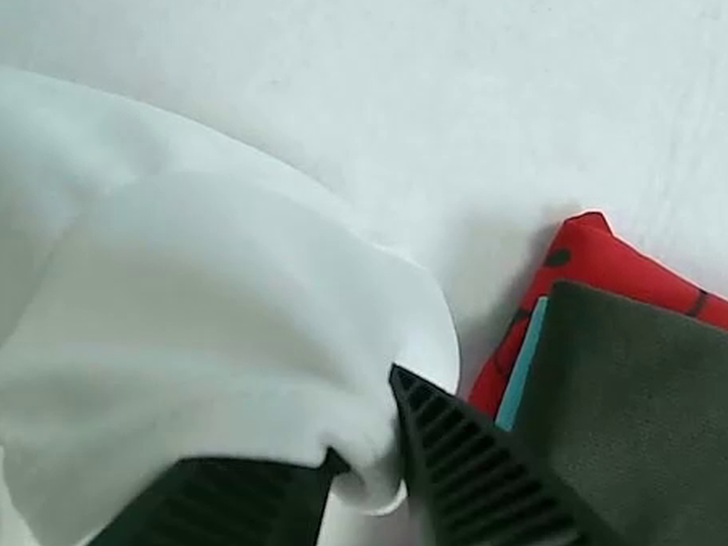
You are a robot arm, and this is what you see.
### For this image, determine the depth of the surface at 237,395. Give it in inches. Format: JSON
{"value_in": 4.7}

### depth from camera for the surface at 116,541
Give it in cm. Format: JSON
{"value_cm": 8.8}

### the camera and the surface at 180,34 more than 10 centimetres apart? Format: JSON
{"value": true}

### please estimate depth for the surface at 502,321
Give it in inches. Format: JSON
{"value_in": 9.6}

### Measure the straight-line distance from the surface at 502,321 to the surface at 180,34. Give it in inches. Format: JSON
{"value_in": 5.6}

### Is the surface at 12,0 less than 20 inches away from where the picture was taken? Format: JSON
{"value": true}

